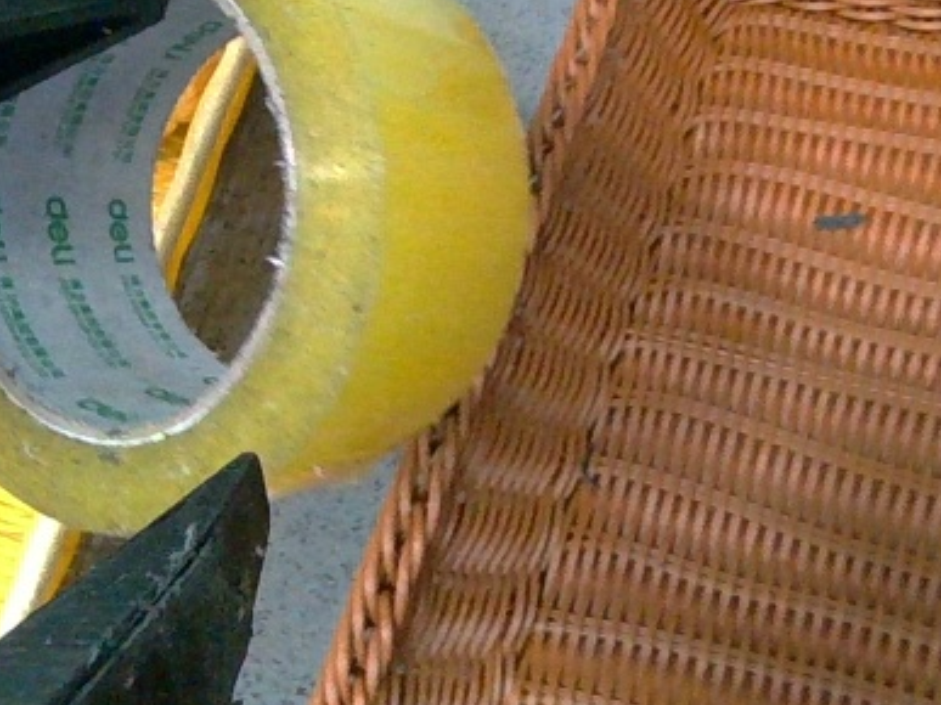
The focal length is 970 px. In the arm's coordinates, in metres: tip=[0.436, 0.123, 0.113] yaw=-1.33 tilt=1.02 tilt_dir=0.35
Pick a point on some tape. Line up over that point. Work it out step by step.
Tape: at (370, 154)
Where the gripper would land: (707, 667)
Error right in the picture: about -0.039 m
Error up in the picture: about 0.052 m
Picture right, in the arm's axes = (cos(yaw), sin(yaw)) = (cos(-1.33), sin(-1.33)) = (0.238, -0.971)
Picture up, in the arm's axes = (-sin(yaw), cos(yaw)) = (0.971, 0.238)
Move = error right * picture right + error up * picture up = -0.039 * (0.238, -0.971) + 0.052 * (0.971, 0.238) = (0.041, 0.050) m
Target = tip + move = (0.436, 0.123) + (0.041, 0.050) = (0.477, 0.173) m
Distance to move = sqrt(0.041^2 + 0.050^2) = 0.065 m
Already lined up (within 0.02 m)? 0.065 >= 0.02, so no
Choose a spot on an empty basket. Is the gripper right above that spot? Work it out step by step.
Empty basket: at (878, 395)
Where the gripper would land: (707, 667)
Error right in the picture: about 0.057 m
Error up in the picture: about 0.077 m
Picture right, in the arm's axes = (cos(yaw), sin(yaw)) = (cos(-1.33), sin(-1.33)) = (0.238, -0.971)
Picture up, in the arm's axes = (-sin(yaw), cos(yaw)) = (0.971, 0.238)
Move = error right * picture right + error up * picture up = 0.057 * (0.238, -0.971) + 0.077 * (0.971, 0.238) = (0.088, -0.037) m
Target = tip + move = (0.436, 0.123) + (0.088, -0.037) = (0.524, 0.086) m
Distance to move = sqrt(0.088^2 + (-0.037)^2) = 0.095 m
Lined up (within 0.02 m)? 0.095 >= 0.02, so no
